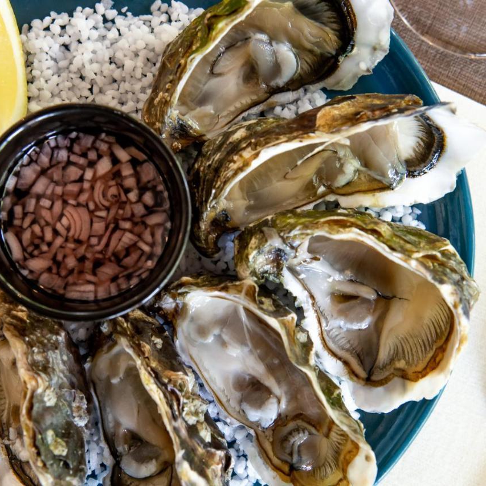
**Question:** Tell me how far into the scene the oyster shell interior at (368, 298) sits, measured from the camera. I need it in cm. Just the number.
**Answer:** 33.8

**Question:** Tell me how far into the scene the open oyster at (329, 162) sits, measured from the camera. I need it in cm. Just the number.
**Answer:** 33.3

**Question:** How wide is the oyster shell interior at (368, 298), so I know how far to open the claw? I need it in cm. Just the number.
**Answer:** 5.4

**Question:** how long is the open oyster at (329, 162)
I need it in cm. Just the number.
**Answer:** 9.7

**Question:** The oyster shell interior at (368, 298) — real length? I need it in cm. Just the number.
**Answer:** 7.8

